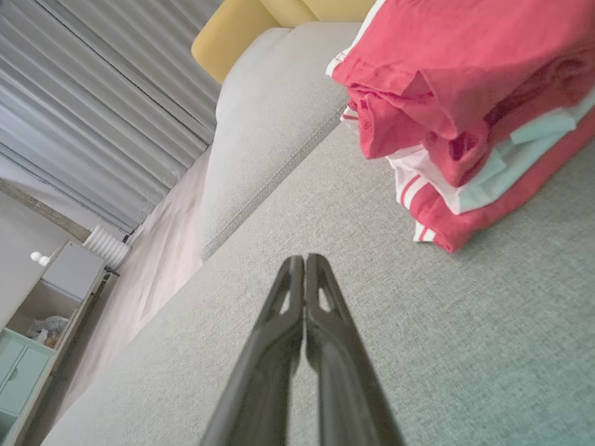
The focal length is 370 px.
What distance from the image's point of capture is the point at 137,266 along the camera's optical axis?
2.72 metres

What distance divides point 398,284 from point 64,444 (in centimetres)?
49.0

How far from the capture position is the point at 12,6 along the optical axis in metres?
2.97

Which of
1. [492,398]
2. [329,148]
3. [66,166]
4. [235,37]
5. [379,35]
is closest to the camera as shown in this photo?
[492,398]

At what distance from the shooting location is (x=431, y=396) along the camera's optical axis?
145 millimetres

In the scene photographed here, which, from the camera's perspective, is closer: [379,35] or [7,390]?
[379,35]

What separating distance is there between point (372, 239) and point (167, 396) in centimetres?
21.4

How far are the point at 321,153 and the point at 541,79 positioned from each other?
0.25 metres

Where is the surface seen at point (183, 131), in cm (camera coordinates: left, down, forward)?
(111.5, -90.1, 361.6)

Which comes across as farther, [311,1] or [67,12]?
[67,12]

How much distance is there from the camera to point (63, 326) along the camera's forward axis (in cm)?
249.2

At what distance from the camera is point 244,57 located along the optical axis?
7.397ft

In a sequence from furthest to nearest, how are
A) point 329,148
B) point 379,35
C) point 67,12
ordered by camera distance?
point 67,12 > point 329,148 > point 379,35

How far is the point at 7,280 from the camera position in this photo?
2575 mm

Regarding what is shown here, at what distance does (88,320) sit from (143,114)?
193.0 cm

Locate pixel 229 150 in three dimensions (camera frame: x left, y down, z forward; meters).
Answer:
(0.150, -0.160, 0.812)

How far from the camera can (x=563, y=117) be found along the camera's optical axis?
0.508 ft

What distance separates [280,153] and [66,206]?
3716mm

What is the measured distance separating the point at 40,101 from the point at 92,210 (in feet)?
3.67

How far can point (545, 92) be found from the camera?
0.16 m

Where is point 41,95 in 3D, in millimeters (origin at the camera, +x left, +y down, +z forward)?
(2320, -1155, 3303)

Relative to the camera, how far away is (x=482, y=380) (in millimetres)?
136

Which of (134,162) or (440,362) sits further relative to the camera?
(134,162)
